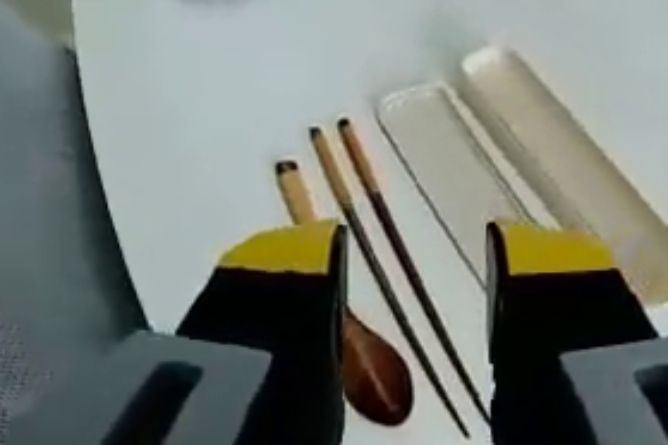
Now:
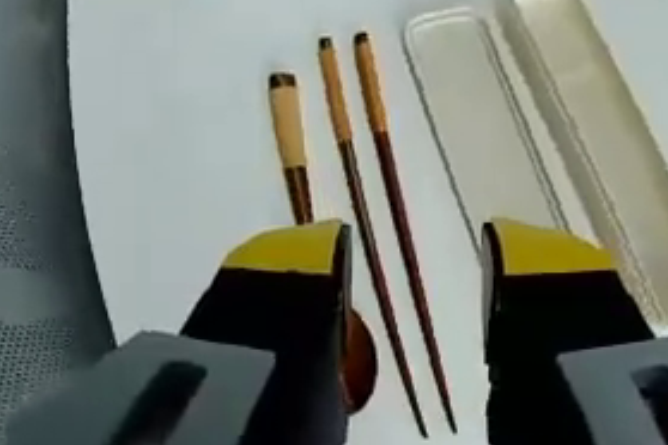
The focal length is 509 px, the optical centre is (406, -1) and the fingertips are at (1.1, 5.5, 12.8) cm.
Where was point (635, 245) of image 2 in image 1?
[612, 246]
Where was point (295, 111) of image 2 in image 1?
[302, 189]
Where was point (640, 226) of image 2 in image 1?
[613, 231]
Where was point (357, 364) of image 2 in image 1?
[396, 387]
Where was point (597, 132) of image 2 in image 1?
[557, 161]
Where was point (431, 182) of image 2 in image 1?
[425, 226]
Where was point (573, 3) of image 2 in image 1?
[514, 61]
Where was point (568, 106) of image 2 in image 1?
[526, 144]
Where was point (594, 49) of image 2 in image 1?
[540, 95]
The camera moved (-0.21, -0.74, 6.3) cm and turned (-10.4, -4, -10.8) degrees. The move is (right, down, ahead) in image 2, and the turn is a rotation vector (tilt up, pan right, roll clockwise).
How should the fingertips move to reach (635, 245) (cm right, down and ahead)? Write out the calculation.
Match in image 1: (612, 246)
Lens distortion: too large to triangulate
Depth ≈ 25.3 cm
Right of the camera ≈ 13.5 cm
Down from the camera ≈ 14.6 cm
Offset = (right, down, depth) - fingertips = (13.5, 14.6, 25.3) - (1.1, 5.5, 12.8) = (12.4, 9.1, 12.5) cm
Is that point where the fingertips would close? no
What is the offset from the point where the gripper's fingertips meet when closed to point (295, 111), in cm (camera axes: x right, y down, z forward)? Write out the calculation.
Match in image 1: (302, 189)
Lens distortion: too large to triangulate
Depth ≈ 26.5 cm
Right of the camera ≈ -6.0 cm
Down from the camera ≈ 6.0 cm
Offset = (right, down, depth) - fingertips = (-6.0, 6.0, 26.5) - (1.1, 5.5, 12.8) = (-7.1, 0.5, 13.7) cm
Is that point where the fingertips would close? no
